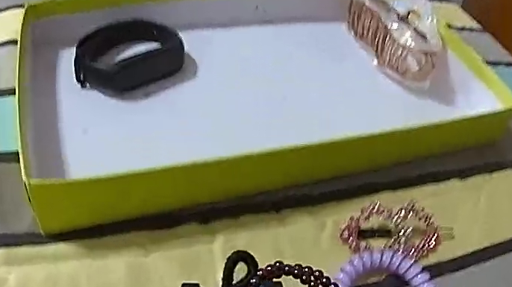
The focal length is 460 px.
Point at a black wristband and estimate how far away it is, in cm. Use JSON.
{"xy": [137, 70], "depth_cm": 24.2}
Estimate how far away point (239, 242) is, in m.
0.197
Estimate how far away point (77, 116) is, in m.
0.232
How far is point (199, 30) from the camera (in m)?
0.296
